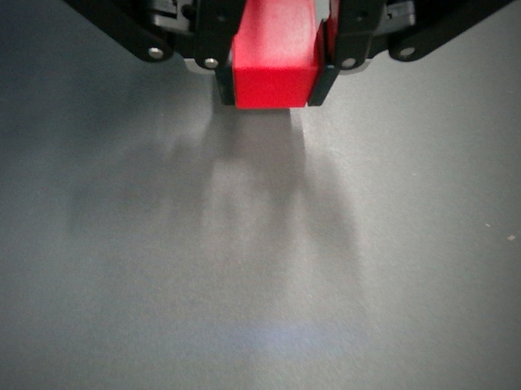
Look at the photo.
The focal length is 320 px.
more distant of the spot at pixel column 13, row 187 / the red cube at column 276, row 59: the spot at pixel column 13, row 187
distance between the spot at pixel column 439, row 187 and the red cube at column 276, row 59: 108 mm
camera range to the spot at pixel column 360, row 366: 135 mm
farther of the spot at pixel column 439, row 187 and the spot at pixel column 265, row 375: the spot at pixel column 439, row 187
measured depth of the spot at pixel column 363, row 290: 145 mm
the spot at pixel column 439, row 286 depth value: 147 mm
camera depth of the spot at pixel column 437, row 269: 149 mm
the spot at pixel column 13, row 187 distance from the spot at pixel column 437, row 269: 210 mm
